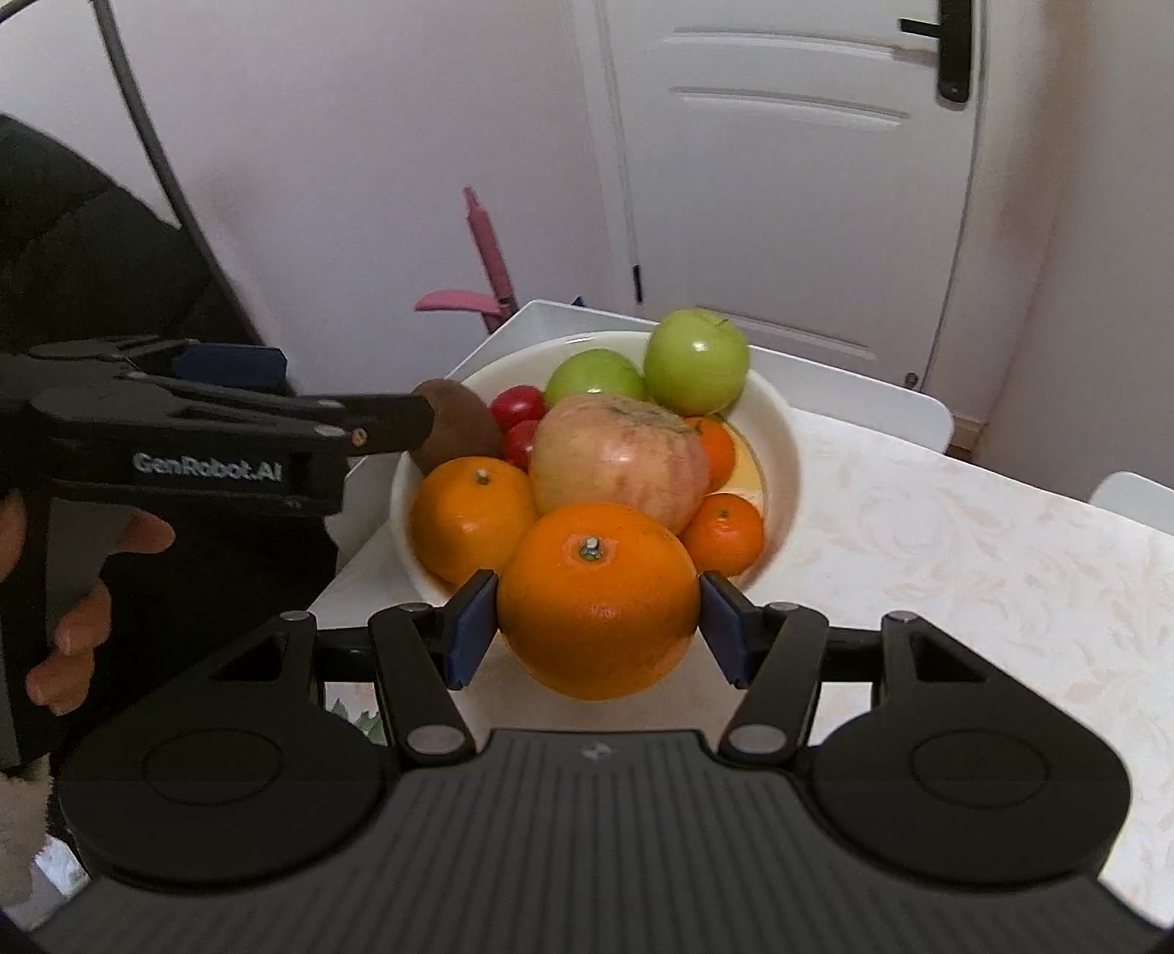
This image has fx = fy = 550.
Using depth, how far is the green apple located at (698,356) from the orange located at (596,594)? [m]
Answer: 0.167 metres.
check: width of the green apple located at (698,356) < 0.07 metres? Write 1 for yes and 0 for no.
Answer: 1
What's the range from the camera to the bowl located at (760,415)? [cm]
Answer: 27.8 centimetres.
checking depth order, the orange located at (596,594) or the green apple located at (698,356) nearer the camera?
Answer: The orange.
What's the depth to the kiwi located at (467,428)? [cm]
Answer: 25.3 centimetres.
